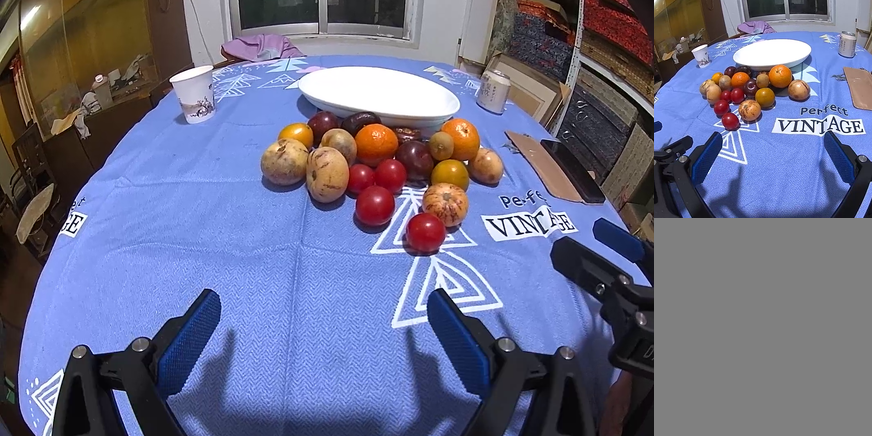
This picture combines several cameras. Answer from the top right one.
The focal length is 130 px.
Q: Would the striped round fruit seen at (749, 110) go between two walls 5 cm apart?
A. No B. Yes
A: B
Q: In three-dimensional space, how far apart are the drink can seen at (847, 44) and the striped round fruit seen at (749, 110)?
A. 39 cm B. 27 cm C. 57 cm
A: A
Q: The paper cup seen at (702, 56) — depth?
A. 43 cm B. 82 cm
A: A
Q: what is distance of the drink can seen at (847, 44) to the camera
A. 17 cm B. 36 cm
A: B
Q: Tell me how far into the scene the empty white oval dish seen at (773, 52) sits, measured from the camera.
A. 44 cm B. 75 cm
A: A
